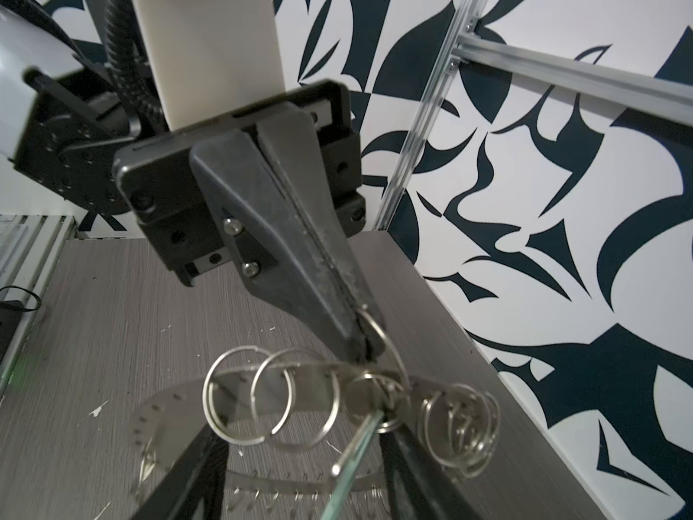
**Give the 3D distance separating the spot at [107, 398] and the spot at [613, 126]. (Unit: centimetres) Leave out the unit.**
73.7

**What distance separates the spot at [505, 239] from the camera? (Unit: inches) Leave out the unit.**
22.7

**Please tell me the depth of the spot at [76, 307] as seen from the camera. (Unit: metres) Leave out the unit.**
0.389

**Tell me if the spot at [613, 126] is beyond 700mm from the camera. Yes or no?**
no

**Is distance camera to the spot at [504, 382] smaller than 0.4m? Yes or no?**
no

